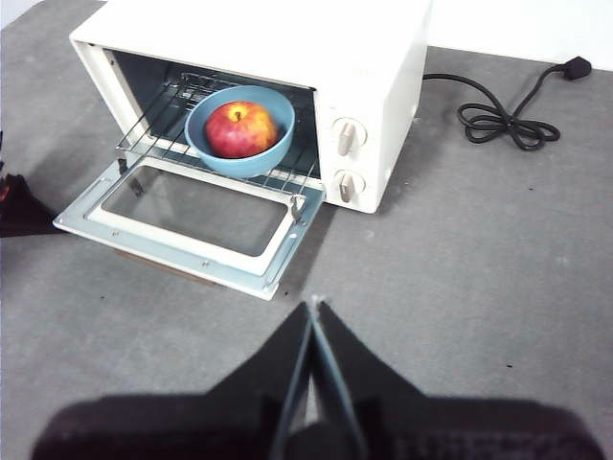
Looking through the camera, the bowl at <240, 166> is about 17 inches away.
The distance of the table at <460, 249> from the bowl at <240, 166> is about 11 inches.
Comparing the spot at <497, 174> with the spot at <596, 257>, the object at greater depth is the spot at <497, 174>.
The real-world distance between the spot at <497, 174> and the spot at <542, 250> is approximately 5 inches.
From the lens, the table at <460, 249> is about 21 inches away.
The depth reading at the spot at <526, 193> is 22 inches.
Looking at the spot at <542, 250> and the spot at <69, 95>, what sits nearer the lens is the spot at <542, 250>.
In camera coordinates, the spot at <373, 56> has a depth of 16 inches.
